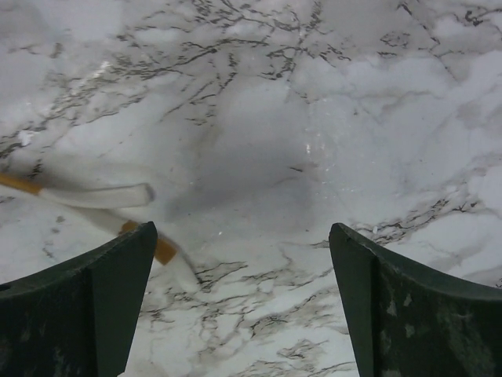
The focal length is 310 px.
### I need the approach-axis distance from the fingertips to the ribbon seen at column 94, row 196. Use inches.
About 0.8 in.

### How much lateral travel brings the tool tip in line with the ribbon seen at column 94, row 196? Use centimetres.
That's 7.7 cm left.

